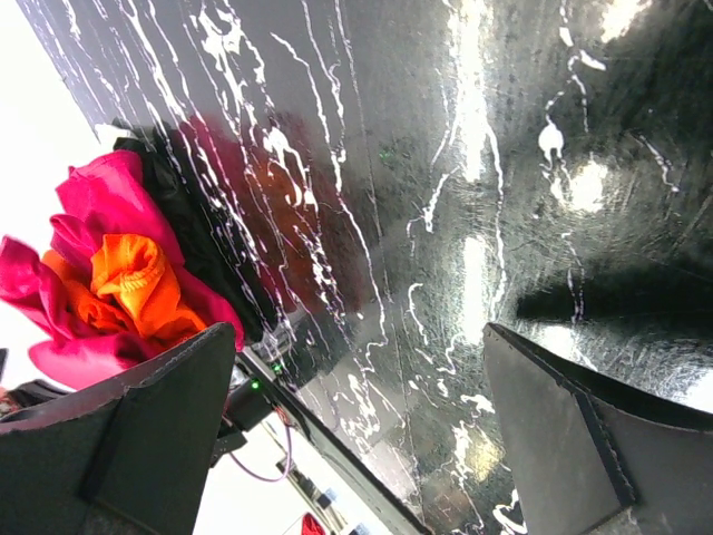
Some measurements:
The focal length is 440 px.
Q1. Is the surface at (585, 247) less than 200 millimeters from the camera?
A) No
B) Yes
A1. B

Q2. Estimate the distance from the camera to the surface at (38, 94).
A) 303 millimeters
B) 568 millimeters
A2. B

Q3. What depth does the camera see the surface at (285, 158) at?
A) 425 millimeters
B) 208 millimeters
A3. B

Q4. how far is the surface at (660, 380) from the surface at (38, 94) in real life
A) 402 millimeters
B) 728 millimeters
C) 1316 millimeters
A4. B

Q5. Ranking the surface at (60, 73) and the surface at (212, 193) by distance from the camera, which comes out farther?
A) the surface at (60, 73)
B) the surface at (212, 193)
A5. A

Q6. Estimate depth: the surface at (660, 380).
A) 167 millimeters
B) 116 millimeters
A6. B

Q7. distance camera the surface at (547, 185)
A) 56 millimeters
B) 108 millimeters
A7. B

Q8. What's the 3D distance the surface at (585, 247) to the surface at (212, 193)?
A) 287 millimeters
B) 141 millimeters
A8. A

